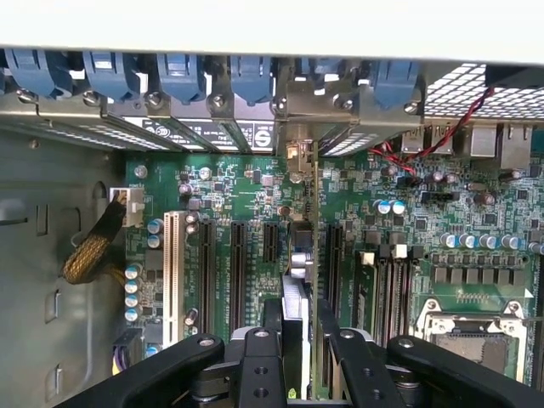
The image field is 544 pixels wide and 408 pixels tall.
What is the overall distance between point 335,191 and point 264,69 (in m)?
0.136

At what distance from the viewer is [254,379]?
80 mm

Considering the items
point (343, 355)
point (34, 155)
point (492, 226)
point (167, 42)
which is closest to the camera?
point (167, 42)

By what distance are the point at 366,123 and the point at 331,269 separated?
0.414 feet

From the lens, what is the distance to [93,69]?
91 mm

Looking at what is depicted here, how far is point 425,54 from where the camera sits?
0.064 meters

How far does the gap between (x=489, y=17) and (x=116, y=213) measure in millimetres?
164

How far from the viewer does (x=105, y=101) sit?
106mm

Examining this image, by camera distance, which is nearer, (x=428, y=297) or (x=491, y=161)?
(x=491, y=161)

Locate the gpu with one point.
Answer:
(302, 256)

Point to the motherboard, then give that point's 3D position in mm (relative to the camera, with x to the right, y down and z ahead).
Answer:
(230, 182), at (-26, -16, 216)

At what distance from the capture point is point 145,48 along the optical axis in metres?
0.064

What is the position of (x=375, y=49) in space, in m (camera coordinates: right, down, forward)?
(0.020, -0.030, 0.064)

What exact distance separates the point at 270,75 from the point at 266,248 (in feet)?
0.437

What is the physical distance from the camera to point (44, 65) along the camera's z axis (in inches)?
3.54

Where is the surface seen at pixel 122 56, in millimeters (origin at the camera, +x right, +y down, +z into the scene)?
(-40, -41, 90)

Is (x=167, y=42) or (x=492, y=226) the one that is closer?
(x=167, y=42)

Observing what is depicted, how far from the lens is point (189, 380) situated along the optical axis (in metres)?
0.093

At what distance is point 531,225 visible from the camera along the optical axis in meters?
0.218
